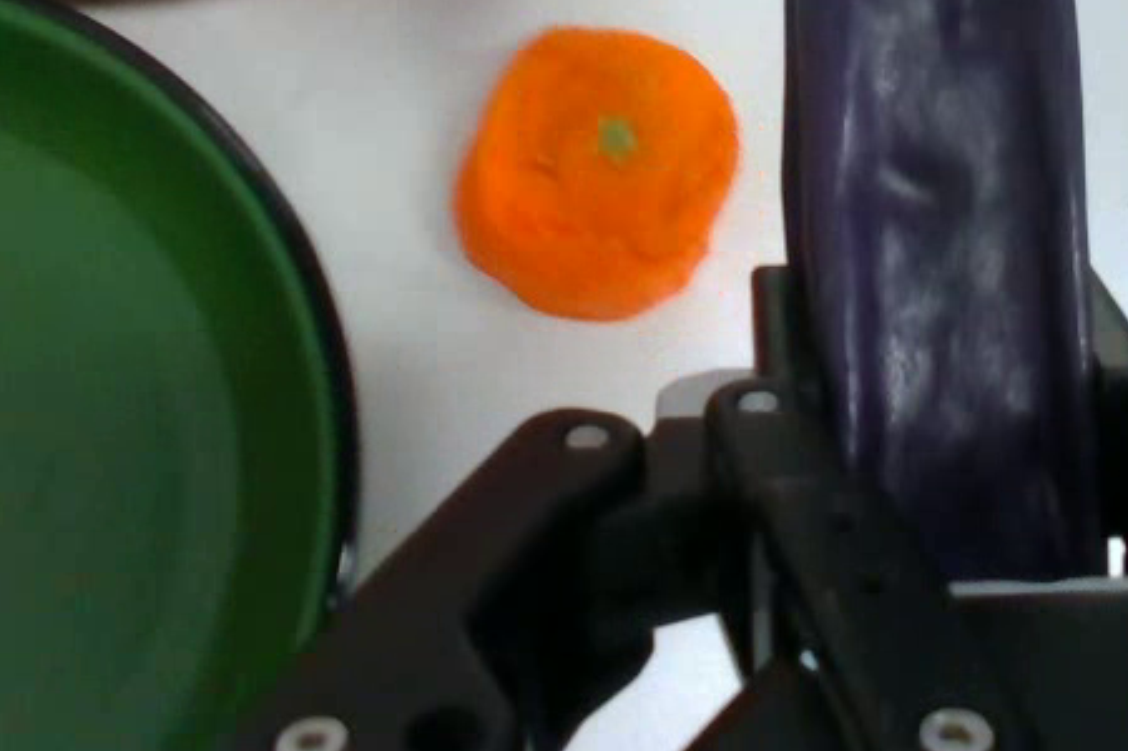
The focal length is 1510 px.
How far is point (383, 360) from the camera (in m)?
0.337
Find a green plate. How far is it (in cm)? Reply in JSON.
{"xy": [51, 400], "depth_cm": 31.5}
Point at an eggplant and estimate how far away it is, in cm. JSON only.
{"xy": [943, 71], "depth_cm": 16.5}
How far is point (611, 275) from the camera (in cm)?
30.0
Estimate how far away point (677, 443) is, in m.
0.156
